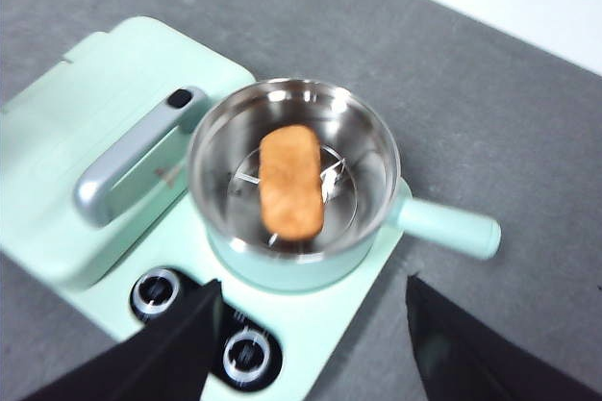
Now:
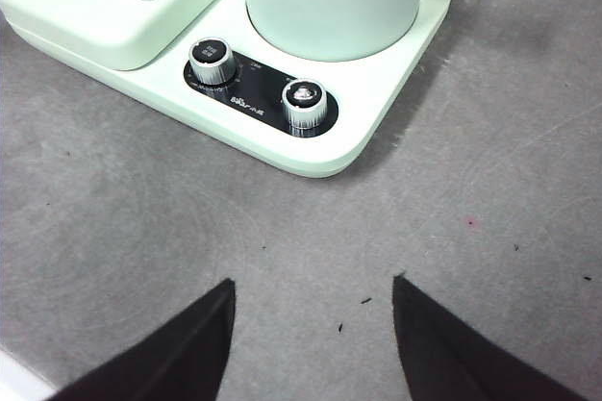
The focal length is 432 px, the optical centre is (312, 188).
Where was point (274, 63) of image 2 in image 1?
[224, 290]
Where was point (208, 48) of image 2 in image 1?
[154, 287]
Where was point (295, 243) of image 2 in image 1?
out of view
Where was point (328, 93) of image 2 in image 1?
[273, 341]
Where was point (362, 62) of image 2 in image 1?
[313, 296]
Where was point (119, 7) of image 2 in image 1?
[67, 233]
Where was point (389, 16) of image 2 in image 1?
[342, 269]
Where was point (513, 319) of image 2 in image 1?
out of view
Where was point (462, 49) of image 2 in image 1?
[420, 250]
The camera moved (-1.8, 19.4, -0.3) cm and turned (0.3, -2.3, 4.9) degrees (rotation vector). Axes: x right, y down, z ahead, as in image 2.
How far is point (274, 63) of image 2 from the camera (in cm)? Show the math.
In image 1: (224, 290)
Lens distortion: small
Corrected for the turn = (224, 290) rotated by (-0.3, 2.3, -4.9) degrees = (251, 298)
Disparity in y = 298 - 63 = 235 px
Pixels from centre = 298 - 188 = 110 px
Depth = (focal length × move down - pixels from centre × move ahead) / disparity = (432 × 19.4 - 110 × (-0.3)) / 235 = (8380.8 - (-33)) / 235 = 8413.8 / 235 = 35.8 cm
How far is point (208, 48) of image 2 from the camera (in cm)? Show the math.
In image 1: (154, 287)
Lens distortion: small
Corrected for the turn = (154, 287) rotated by (-0.3, 2.3, -4.9) degrees = (182, 300)
Disparity in y = 300 - 48 = 252 px
Pixels from centre = 300 - 188 = 112 px
Depth = (focal length × move down - pixels from centre × move ahead) / disparity = (432 × 19.4 - 112 × (-0.3)) / 252 = (8380.8 - (-33.6)) / 252 = 8414.4 / 252 = 33.4 cm
